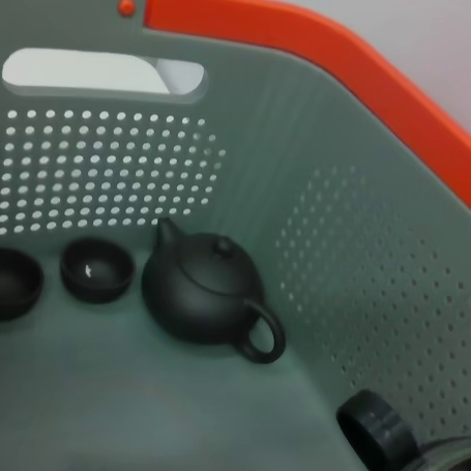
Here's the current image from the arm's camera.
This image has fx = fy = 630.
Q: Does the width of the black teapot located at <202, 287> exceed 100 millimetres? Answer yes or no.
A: No
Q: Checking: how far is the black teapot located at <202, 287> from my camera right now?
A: 0.390 metres
